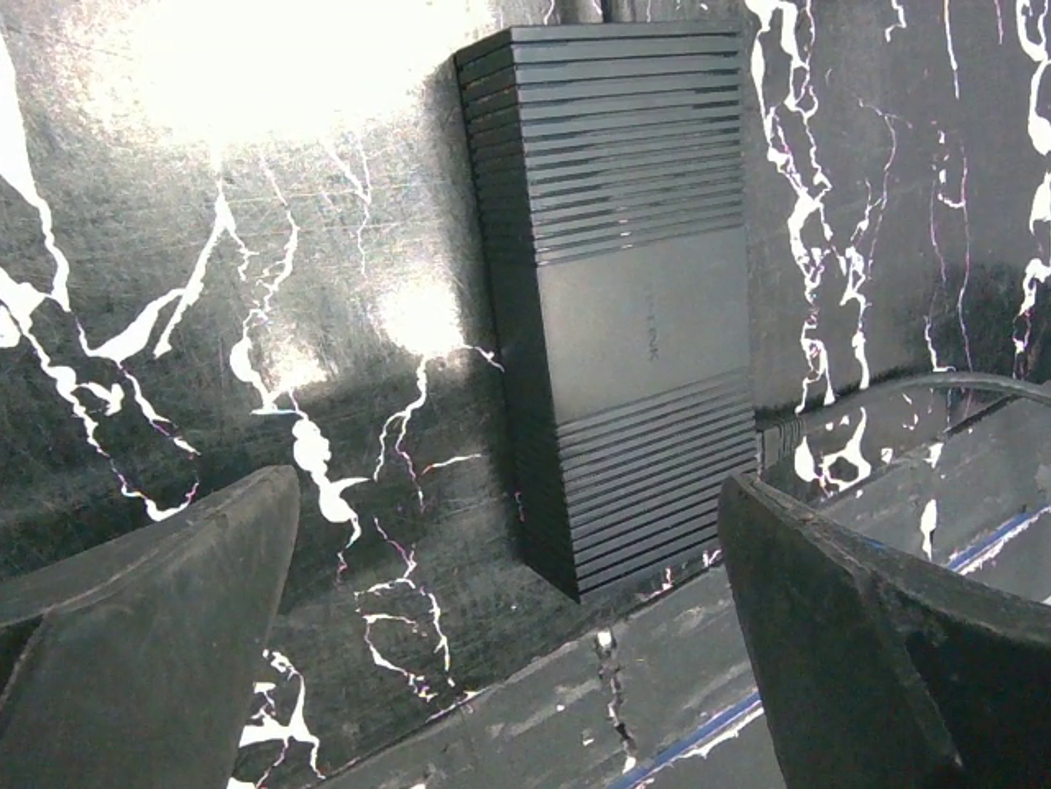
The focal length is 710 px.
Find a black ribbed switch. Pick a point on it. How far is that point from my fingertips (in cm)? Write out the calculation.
Where the fingertips would meet: at (504, 486), depth ≈ 14.9 cm
Black ribbed switch: at (598, 102), depth ≈ 16.0 cm
Forward = object depth − fingertip depth = 16.0 − 14.9 = 1.1 cm
Right of the fingertips ≈ 2.1 cm
Down from the fingertips ≈ -8.5 cm
Total distance = √(forward² + right² + down²) = √(1.1² + 2.1² + (-8.5)²) = 8.8 cm
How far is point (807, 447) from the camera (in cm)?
25.6
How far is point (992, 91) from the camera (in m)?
0.263
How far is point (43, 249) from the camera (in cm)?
14.0
